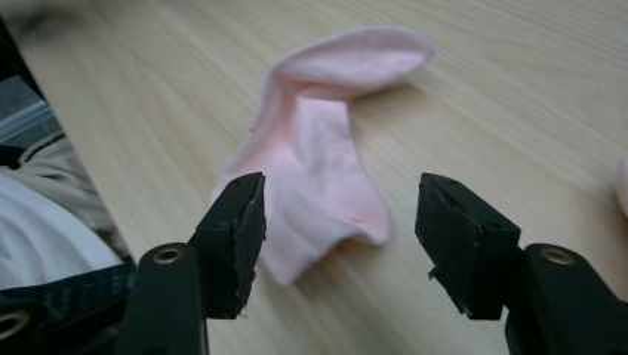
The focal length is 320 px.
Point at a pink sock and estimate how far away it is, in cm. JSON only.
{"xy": [322, 169], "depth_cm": 17.4}
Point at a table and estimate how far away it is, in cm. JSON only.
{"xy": [520, 96], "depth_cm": 19.4}
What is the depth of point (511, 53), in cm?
21.3
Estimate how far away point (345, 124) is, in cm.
18.6
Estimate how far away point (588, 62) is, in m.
0.20
